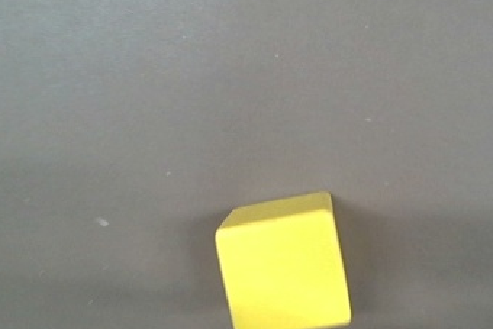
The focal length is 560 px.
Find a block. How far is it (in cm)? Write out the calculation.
Position in the image: (284, 267)
Edges: (222, 279), (342, 256)
Span in the image = √((342 - 222)² + (279 - 256)²) = 122 px
Actual span ≈ 5.0 cm
Depth = focal length × actual span / span in the image = 560 × 5.0 / 122 = 23.0 cm
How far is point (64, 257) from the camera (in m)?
0.286
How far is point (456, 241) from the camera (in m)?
0.274
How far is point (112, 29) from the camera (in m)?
0.273
